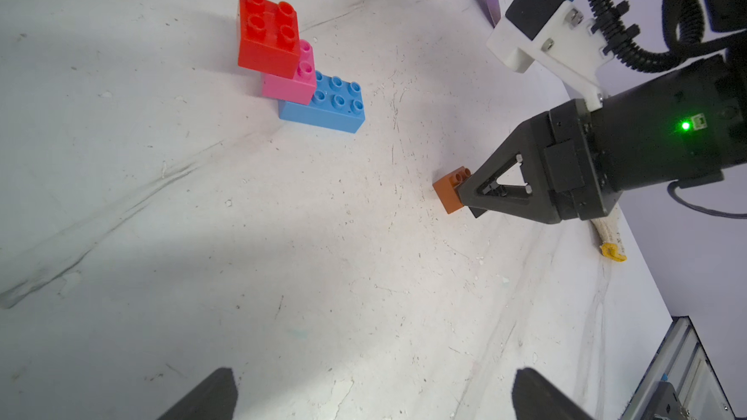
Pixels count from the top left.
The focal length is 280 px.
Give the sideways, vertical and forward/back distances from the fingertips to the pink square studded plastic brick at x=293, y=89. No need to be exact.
left: 5 centimeters / up: 8 centimeters / forward: 14 centimeters
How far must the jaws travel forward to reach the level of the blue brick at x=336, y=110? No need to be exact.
17 centimeters
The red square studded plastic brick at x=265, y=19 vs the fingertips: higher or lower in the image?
higher
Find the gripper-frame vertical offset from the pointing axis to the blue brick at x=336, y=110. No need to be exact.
up: 6 centimeters
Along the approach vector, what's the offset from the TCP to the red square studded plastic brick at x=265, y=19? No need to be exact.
13 centimeters
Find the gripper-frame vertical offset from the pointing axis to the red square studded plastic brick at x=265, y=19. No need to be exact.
up: 11 centimeters
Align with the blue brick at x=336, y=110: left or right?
left
